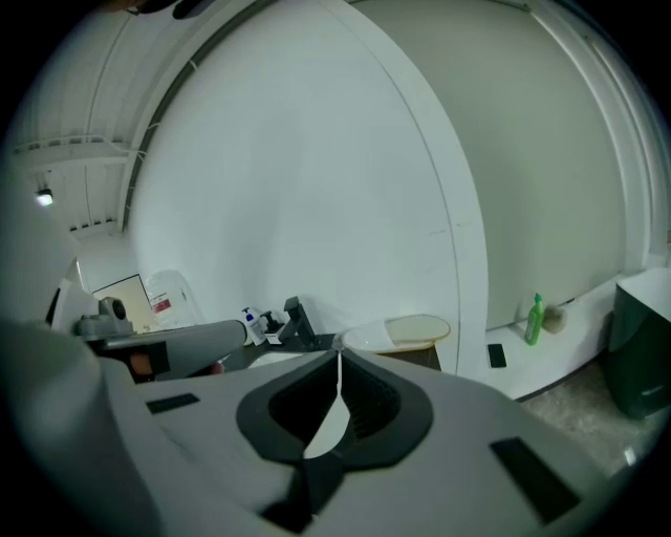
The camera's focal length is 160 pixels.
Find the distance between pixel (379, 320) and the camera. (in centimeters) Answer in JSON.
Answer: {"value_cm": 49.8}
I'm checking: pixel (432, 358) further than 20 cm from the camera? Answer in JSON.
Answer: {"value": true}
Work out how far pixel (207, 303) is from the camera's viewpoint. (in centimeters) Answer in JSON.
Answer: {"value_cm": 82.9}
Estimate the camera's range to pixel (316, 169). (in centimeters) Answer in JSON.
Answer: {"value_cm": 42.1}
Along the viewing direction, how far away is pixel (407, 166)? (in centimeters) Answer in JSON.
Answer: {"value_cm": 34.9}
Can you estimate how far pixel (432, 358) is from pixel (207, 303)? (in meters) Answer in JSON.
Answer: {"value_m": 1.189}
